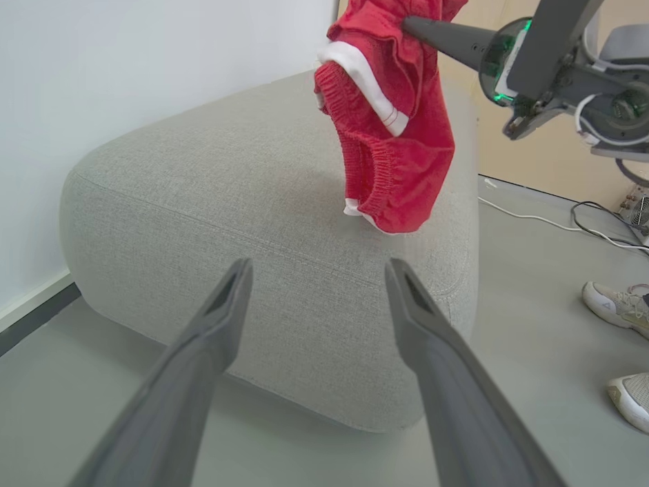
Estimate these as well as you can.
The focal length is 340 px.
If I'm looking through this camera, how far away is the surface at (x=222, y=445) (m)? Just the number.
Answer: 0.465
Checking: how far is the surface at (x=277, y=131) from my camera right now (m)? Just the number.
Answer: 0.510
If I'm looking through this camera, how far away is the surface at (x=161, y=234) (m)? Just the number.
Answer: 0.375
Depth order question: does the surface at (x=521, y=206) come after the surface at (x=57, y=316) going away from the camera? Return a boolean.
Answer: true
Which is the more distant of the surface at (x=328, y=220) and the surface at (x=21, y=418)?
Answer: surface at (x=21, y=418)
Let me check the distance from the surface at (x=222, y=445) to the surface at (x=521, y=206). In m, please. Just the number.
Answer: 1.284
